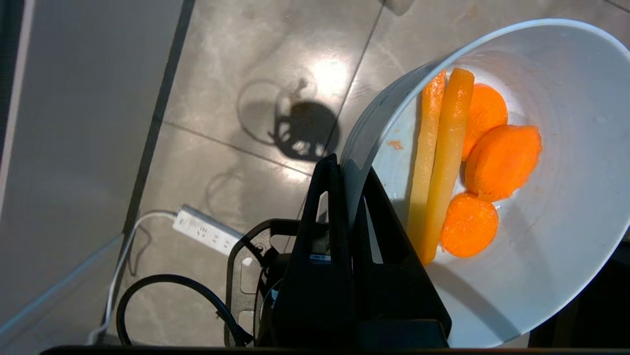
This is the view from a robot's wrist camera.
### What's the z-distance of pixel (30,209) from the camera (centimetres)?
about 38.2 centimeters

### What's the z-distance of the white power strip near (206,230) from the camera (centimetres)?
about 76.4 centimeters

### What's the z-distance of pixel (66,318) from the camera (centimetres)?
about 57.1 centimeters

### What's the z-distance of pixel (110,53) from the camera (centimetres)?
about 42.6 centimeters

